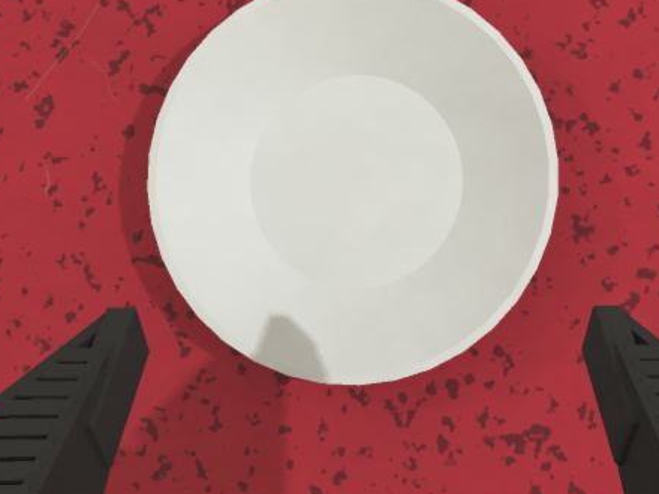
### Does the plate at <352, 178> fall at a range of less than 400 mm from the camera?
Yes

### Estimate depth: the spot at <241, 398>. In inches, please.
Maybe 10.7 in.

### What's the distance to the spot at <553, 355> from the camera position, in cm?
That's 25.3 cm.

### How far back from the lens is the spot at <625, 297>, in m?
Looks like 0.249 m.

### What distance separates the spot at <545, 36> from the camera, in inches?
Estimated at 10.0 in.

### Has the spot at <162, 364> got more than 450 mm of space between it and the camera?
No

